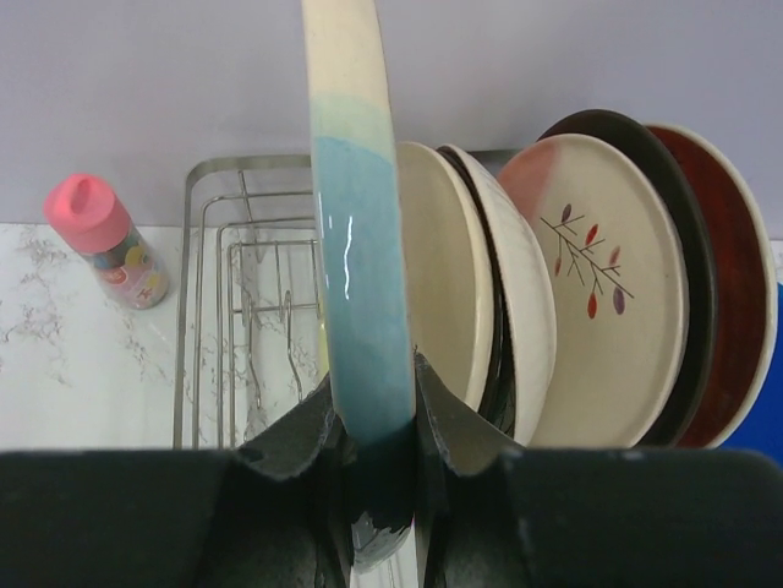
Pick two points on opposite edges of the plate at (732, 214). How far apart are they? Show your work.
Actual span: about 14.4 cm
Edge pixels: (706, 141), (733, 430)
Apparent span = sqrt((733 - 706)^2 + (430 - 141)^2) = 290 px
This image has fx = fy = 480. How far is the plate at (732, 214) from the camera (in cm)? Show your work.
Distance = focal length * actual span / apparent span = 480 * 14.4 / 290 = 23.8 cm
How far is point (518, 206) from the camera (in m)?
0.336
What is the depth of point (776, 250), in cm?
51.5
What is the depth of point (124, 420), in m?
0.358
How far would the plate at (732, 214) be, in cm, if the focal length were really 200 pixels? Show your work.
Distance = focal length * actual span / apparent span = 200 * 14.4 / 290 = 9.9 cm
